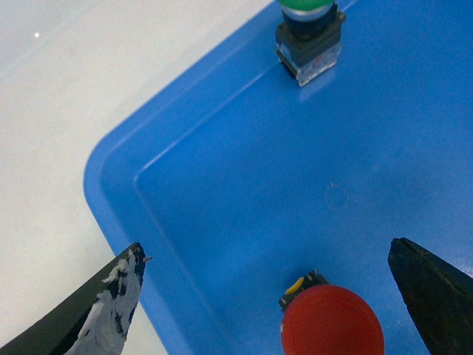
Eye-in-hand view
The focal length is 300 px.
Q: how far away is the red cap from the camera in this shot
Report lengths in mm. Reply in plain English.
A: Looks like 112 millimeters.
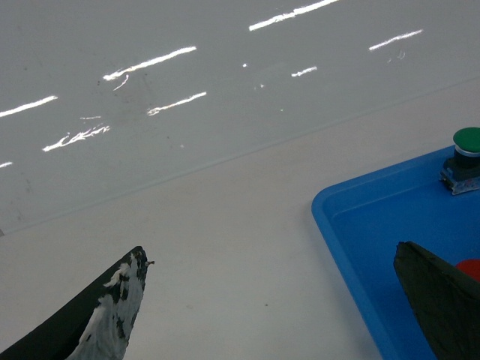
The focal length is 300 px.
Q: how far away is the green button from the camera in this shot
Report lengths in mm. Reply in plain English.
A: Looks like 320 millimeters.
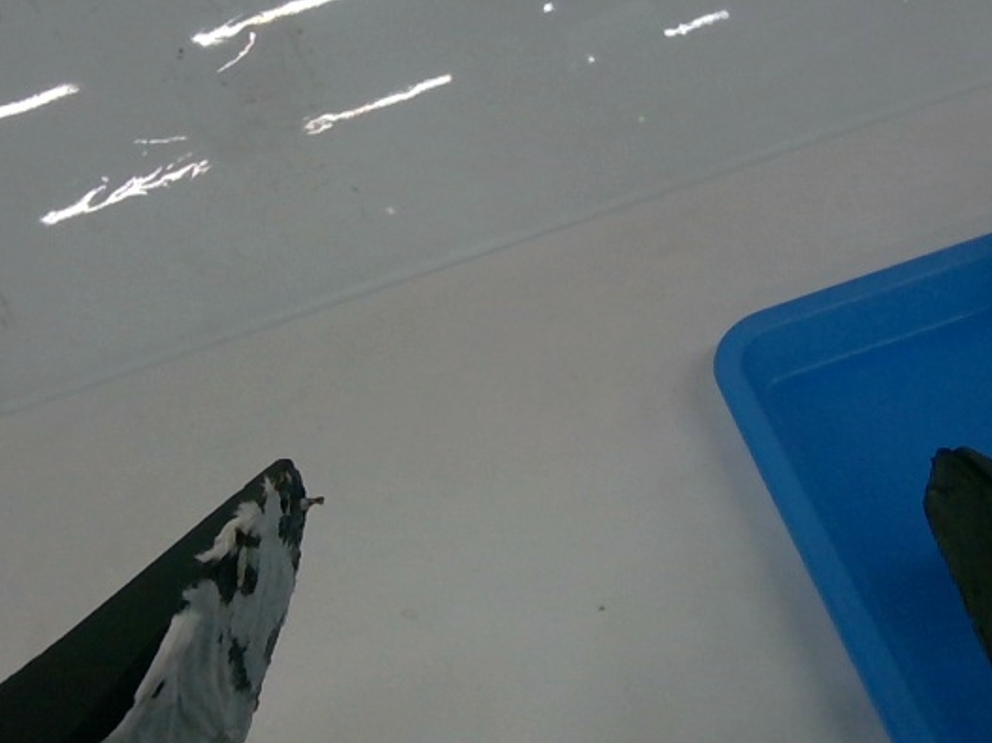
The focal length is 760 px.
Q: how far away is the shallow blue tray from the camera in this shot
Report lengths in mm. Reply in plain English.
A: Looks like 374 millimeters.
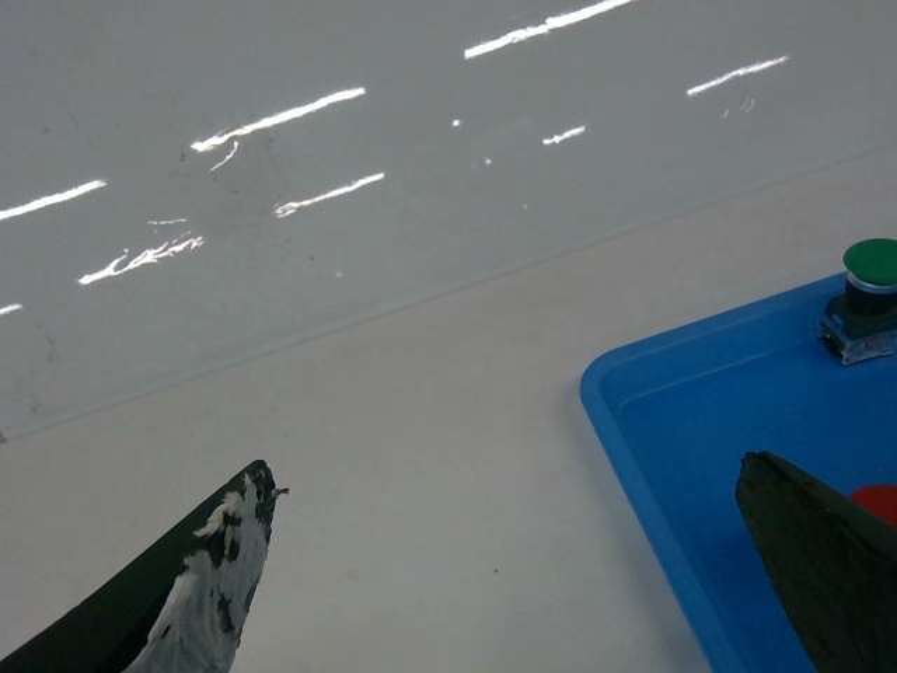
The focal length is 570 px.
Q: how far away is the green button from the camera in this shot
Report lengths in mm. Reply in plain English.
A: Looks like 320 millimeters.
